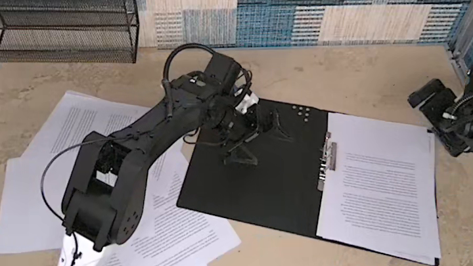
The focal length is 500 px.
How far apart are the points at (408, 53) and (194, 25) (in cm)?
52.9
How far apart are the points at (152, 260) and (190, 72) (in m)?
0.35
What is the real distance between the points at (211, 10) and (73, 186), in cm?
66.4
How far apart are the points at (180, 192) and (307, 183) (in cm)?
25.5
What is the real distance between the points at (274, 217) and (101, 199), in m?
0.42
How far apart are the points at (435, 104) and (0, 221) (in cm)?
84.2
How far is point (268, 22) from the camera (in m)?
1.22
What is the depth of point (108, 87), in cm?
116.0
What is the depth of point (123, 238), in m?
0.65
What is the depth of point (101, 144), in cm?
64.1
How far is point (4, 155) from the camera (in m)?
1.04
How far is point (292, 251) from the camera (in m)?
0.91
